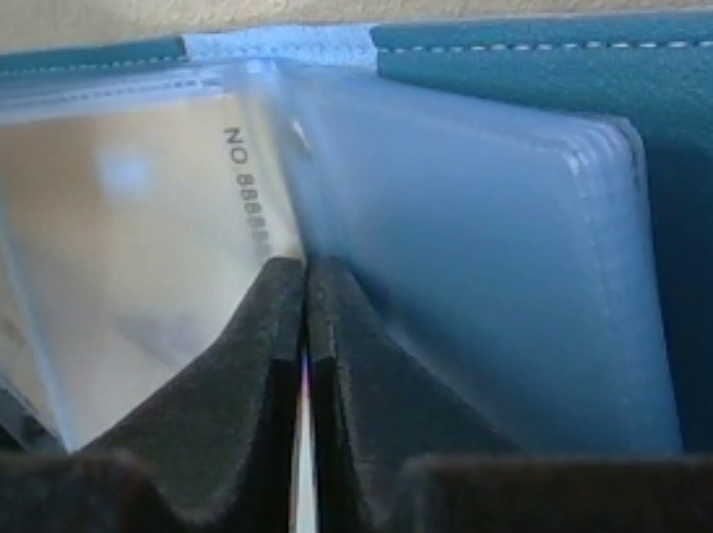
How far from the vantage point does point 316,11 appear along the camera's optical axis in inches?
5.32

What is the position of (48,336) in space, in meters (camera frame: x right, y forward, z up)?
(-0.054, 0.179, -0.012)

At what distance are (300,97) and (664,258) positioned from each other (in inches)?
2.10

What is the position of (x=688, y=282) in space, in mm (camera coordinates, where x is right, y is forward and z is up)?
(32, 102, -1)

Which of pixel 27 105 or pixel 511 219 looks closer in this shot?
pixel 511 219

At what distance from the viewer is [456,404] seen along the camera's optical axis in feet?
0.304

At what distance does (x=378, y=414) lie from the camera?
0.089 meters

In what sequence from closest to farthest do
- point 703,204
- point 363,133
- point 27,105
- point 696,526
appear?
point 696,526, point 703,204, point 363,133, point 27,105

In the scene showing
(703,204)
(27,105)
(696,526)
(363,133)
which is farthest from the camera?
(27,105)

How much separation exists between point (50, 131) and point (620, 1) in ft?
0.300

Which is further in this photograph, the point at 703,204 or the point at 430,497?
the point at 703,204

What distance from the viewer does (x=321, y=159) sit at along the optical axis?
0.135 m

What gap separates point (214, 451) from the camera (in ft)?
0.263

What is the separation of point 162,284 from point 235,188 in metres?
0.024

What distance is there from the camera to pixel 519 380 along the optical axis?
4.45 inches

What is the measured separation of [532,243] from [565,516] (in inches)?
2.75

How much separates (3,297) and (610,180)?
166 mm

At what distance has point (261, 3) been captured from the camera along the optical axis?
140mm

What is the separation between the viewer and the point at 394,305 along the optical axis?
131 mm

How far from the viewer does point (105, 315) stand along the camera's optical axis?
171mm

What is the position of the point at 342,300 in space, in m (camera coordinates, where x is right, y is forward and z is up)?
(-0.002, 0.123, -0.004)

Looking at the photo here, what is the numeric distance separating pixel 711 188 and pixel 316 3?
0.062 m

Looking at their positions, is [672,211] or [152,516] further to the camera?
[672,211]
